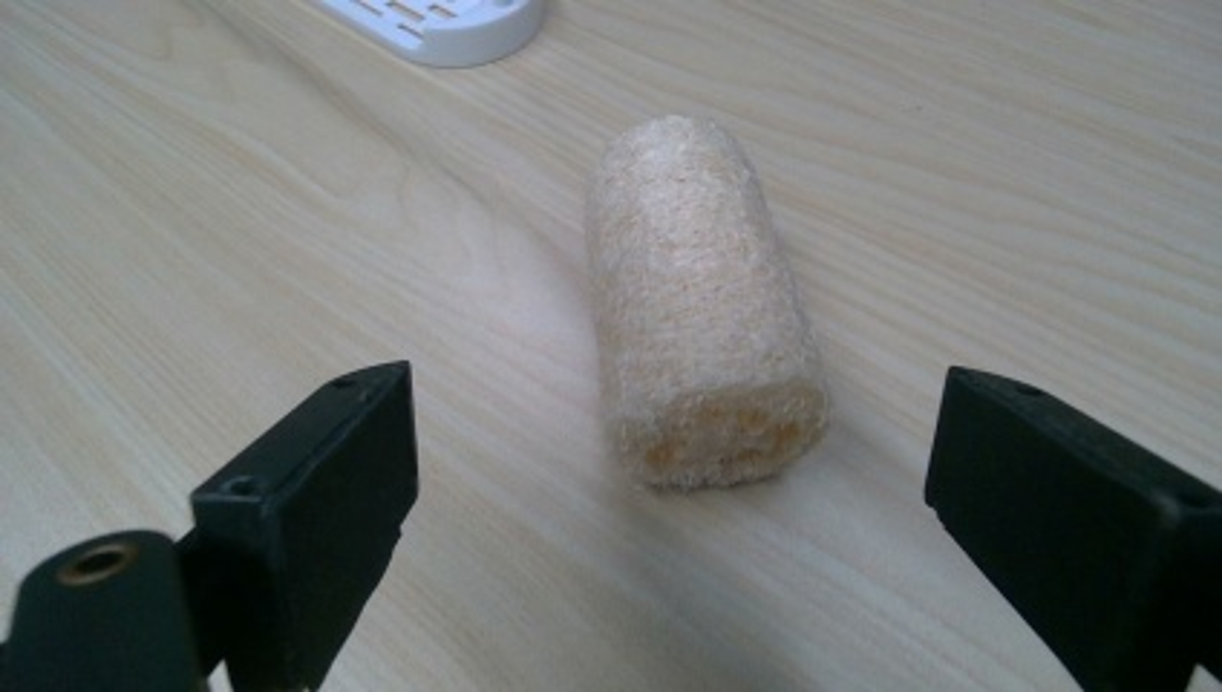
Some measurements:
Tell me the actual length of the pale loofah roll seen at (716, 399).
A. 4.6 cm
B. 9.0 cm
B
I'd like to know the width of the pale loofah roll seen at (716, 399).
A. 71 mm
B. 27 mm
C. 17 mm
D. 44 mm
D
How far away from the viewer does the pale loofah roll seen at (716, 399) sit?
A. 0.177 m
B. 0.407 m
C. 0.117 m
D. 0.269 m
C
